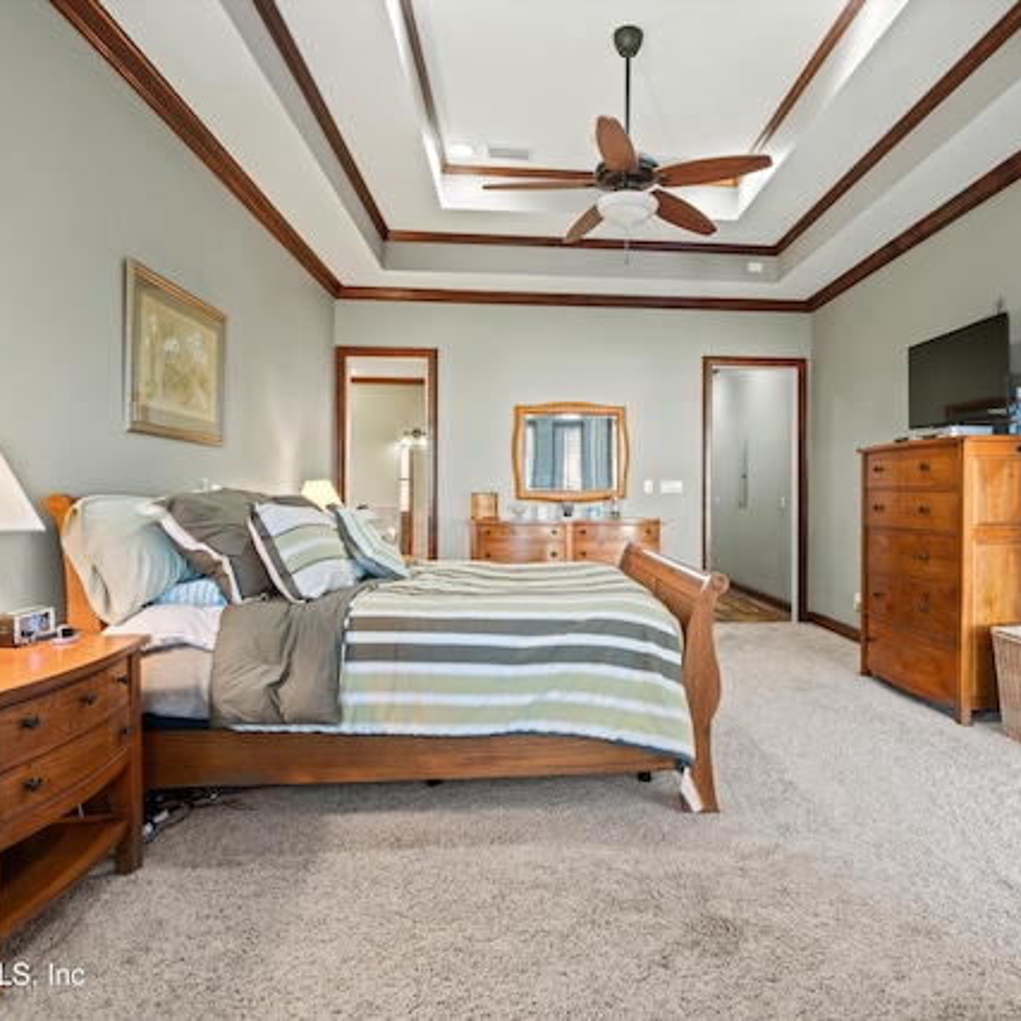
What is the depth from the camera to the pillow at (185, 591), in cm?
229.1
